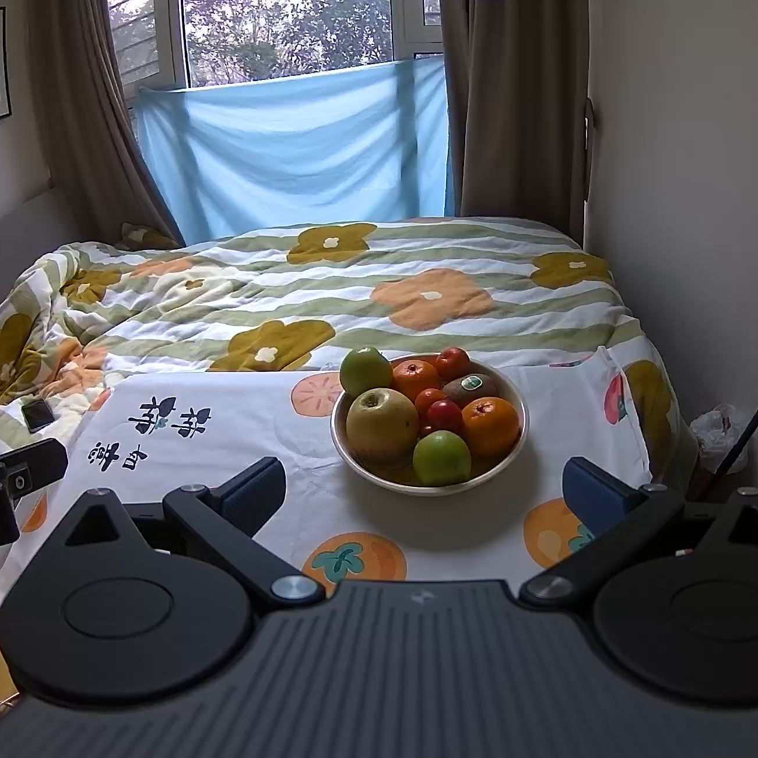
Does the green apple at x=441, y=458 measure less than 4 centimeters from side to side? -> No.
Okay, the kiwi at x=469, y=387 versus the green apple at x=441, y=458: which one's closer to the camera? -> The green apple.
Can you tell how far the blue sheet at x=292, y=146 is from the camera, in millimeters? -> Roughly 1530 millimeters.
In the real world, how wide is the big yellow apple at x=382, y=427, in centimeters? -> Roughly 6.9 centimeters.
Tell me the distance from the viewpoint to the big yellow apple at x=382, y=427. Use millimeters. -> Roughly 397 millimeters.
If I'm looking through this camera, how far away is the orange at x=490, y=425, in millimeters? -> Roughly 399 millimeters.
